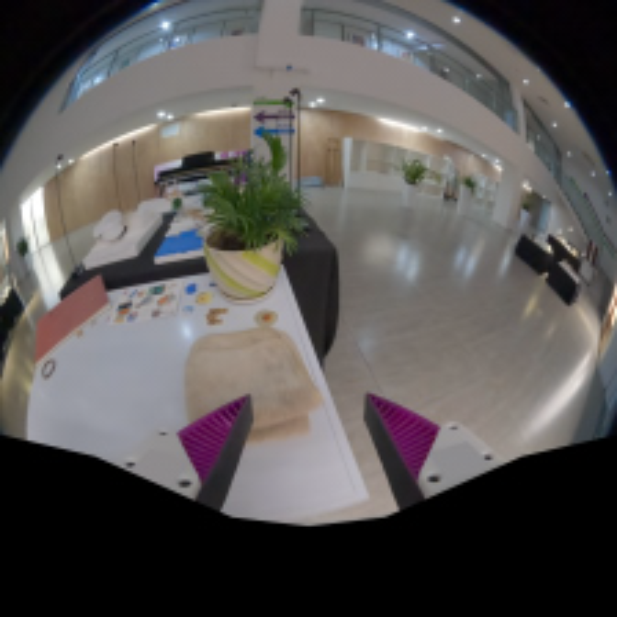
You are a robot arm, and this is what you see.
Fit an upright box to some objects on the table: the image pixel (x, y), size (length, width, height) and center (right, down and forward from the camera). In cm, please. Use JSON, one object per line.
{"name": "beige cloth", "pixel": [265, 364], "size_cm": [19.8, 19.7, 5.9], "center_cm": [-10.3, 11.4, 36.0]}

